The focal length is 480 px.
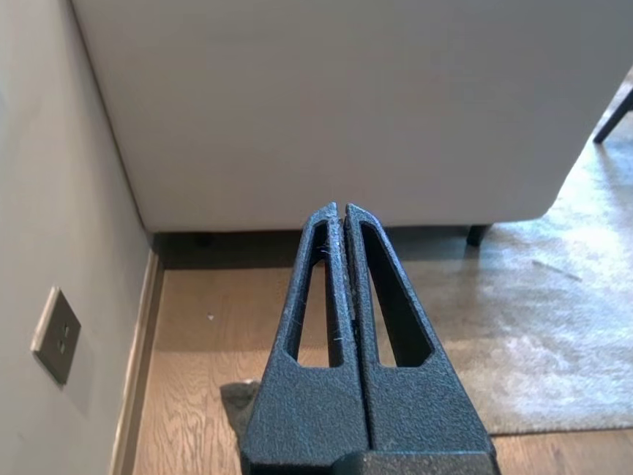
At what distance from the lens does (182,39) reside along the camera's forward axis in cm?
66.1

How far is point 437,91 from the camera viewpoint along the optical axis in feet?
2.51

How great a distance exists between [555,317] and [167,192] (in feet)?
2.76

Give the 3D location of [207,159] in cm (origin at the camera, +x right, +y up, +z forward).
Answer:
(-18.8, 13.4, 81.9)

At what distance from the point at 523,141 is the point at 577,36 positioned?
0.19 metres

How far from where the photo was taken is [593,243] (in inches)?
46.89

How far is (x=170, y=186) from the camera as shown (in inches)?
33.69

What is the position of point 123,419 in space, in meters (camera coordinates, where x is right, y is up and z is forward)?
(-0.320, -0.301, 0.774)

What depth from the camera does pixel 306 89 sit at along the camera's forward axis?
29.13 inches

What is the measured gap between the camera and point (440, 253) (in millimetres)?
1138

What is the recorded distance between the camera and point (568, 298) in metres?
1.07

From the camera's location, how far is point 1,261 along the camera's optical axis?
1.434 ft

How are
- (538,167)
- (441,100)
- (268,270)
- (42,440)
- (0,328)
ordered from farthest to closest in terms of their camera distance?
1. (268,270)
2. (538,167)
3. (441,100)
4. (42,440)
5. (0,328)

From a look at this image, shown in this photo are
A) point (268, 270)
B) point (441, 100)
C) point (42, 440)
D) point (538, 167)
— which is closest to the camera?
point (42, 440)

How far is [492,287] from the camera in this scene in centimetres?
108.0

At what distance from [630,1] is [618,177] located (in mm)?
815

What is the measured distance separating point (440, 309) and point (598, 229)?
20.34 inches

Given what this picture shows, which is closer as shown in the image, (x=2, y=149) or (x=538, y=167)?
(x=2, y=149)

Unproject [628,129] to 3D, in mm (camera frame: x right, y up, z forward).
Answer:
(982, 338, 1531)

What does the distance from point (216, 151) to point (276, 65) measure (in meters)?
0.18

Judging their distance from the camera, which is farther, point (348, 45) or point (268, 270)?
point (268, 270)

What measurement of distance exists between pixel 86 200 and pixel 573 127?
80.3 cm
